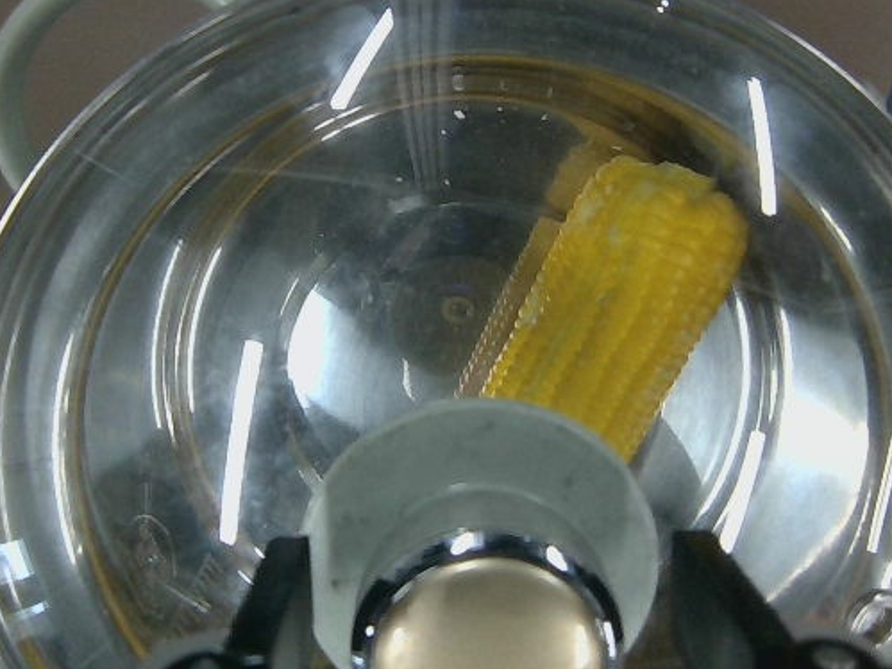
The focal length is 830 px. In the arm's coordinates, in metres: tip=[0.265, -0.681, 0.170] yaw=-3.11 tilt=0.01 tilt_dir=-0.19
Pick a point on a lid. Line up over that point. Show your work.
Lid: at (254, 256)
Where the gripper would land: (489, 572)
Offset right in the picture ~ -0.064 m
Offset up in the picture ~ 0.055 m
Picture right, in the arm's axes = (cos(yaw), sin(yaw)) = (cos(-3.11), sin(-3.11)) = (-1.000, -0.032)
Picture up, in the arm's axes = (-sin(yaw), cos(yaw)) = (0.032, -1.000)
Move = offset right * picture right + offset up * picture up = -0.064 * (-1.000, -0.032) + 0.055 * (0.032, -1.000) = (0.066, -0.053) m
Target = tip + move = (0.265, -0.681) + (0.066, -0.053) = (0.331, -0.734) m
Length of the move = sqrt(0.066**2 + (-0.053)**2) = 0.085 m
Lined up before moving (within 0.02 m)? 0.085 >= 0.02, so no
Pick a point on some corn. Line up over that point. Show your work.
Corn: at (640, 265)
Where the gripper would land: (489, 572)
Offset right in the picture ~ 0.047 m
Offset up in the picture ~ 0.052 m
Picture right, in the arm's axes = (cos(yaw), sin(yaw)) = (cos(-3.11), sin(-3.11)) = (-1.000, -0.032)
Picture up, in the arm's axes = (-sin(yaw), cos(yaw)) = (0.032, -1.000)
Move = offset right * picture right + offset up * picture up = 0.047 * (-1.000, -0.032) + 0.052 * (0.032, -1.000) = (-0.045, -0.054) m
Target = tip + move = (0.265, -0.681) + (-0.045, -0.054) = (0.220, -0.735) m
Length of the move = sqrt((-0.045)**2 + (-0.054)**2) = 0.070 m
Lined up before moving (within 0.02 m)? 0.070 >= 0.02, so no
